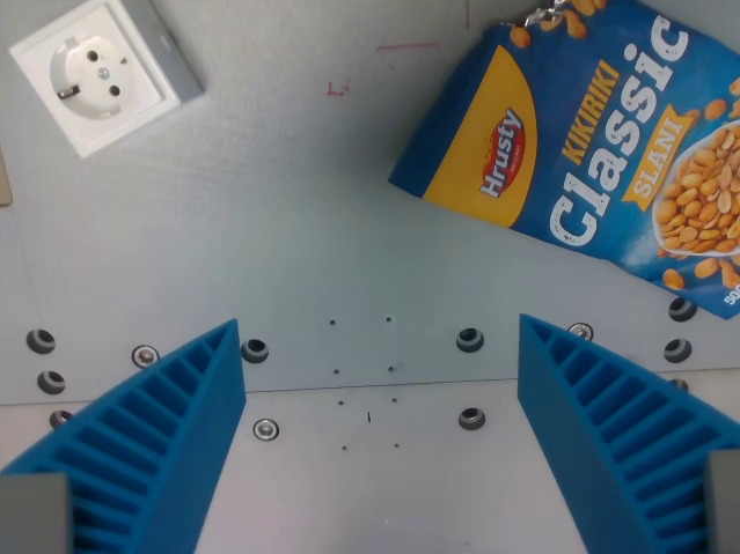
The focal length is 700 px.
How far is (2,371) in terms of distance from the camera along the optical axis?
0.460 metres

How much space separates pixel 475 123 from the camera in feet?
1.200

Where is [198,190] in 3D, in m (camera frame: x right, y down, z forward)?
(-0.101, -0.051, 0.414)

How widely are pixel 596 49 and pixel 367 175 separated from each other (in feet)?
0.456

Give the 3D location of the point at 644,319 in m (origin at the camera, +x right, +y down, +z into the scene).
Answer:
(0.173, 0.027, 0.444)

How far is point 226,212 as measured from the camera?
0.418m

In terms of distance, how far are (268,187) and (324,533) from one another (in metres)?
0.256

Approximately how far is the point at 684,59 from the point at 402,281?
0.638 feet

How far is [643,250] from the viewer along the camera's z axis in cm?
39.8

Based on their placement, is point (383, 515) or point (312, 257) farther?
point (383, 515)

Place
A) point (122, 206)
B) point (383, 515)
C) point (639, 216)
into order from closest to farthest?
point (639, 216)
point (122, 206)
point (383, 515)

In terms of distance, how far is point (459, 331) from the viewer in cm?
44.7

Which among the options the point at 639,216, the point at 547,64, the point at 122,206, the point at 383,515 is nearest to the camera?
the point at 547,64

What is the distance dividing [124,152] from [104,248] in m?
0.062

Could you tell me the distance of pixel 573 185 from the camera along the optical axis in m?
0.378

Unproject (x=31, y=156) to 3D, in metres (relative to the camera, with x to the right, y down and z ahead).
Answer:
(-0.194, -0.069, 0.406)

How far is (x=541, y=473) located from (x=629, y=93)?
26.4 centimetres

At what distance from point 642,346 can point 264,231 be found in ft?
0.822

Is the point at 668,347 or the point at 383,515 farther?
the point at 383,515

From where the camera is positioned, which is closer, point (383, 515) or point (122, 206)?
point (122, 206)

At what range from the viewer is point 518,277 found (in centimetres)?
43.3

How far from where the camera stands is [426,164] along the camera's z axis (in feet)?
1.219

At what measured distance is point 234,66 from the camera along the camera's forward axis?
38.8 cm
